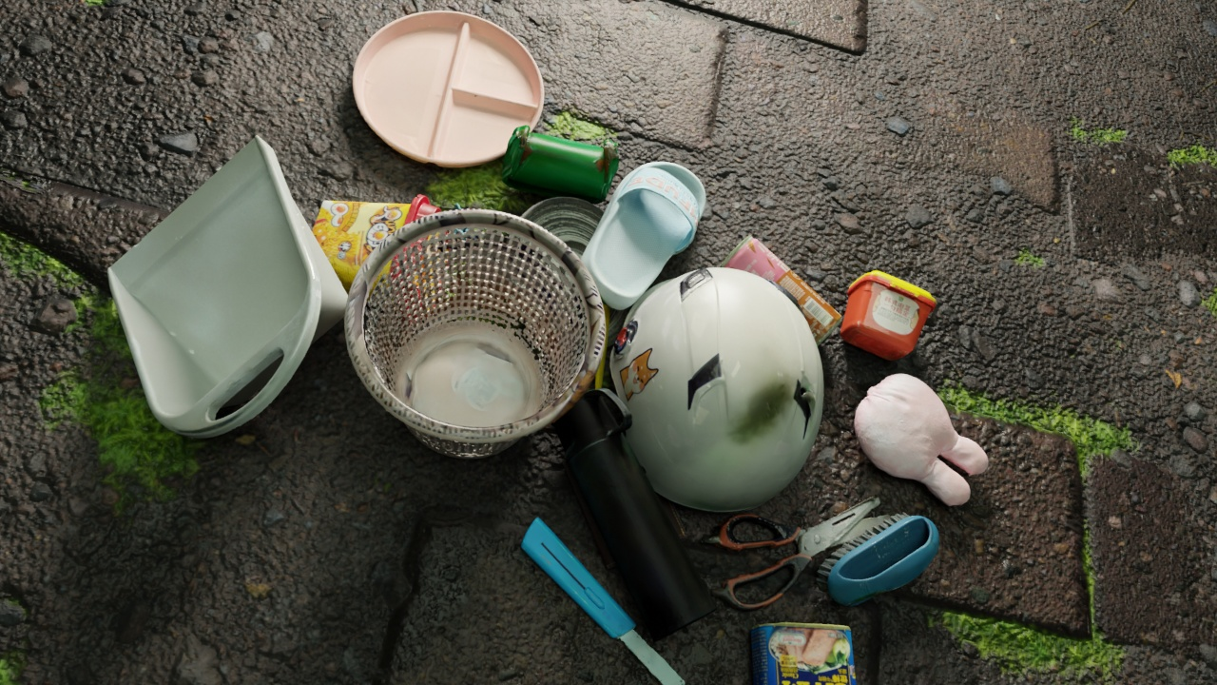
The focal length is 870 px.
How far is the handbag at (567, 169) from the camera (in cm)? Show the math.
Edge pixels: (504, 154), (613, 178)
Real size across the view ~ 12.8 cm
Size in the image = sqrt((613 - 504)**2 + (178 - 154)**2) = 112 px
Distance from the camera = focal length * real size / size in the image = 870 * 12.8 / 112 = 99.4 cm
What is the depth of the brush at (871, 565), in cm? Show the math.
Edge pixels: (830, 598), (932, 521)
Real size across the view ~ 13.1 cm
Size in the image = sqrt((932 - 830)**2 + (598 - 521)**2) = 128 px
Distance from the camera = focal length * real size / size in the image = 870 * 13.1 / 128 = 89.0 cm
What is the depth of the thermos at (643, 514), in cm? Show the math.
Edge pixels: (579, 400), (683, 629)
Real size across the view ~ 24.4 cm
Size in the image = sqrt((683 - 579)**2 + (629 - 400)**2) = 252 px
Distance from the camera = focal length * real size / size in the image = 870 * 24.4 / 252 = 84.2 cm
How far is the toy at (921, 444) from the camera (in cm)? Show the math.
Edge pixels: (870, 387), (966, 502)
Real size across the view ~ 16.9 cm
Size in the image = sqrt((966 - 870)**2 + (502 - 387)**2) = 150 px
Distance from the camera = focal length * real size / size in the image = 870 * 16.9 / 150 = 98.0 cm
